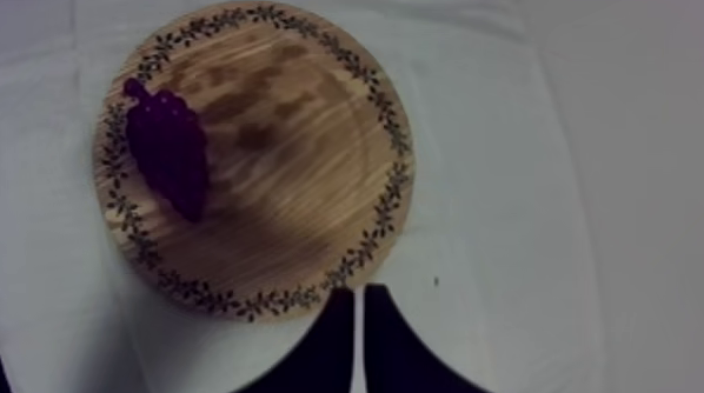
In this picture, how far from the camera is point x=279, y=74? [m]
Looks like 0.428 metres.

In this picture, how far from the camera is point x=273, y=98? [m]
Looks like 0.423 metres.

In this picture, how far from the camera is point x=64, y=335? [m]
Looks like 0.328 metres.

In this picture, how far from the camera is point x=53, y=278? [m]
Looks like 0.332 metres.

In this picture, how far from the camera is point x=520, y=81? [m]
Looks like 0.528 metres.

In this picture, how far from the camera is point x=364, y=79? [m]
Looks like 0.450 metres.

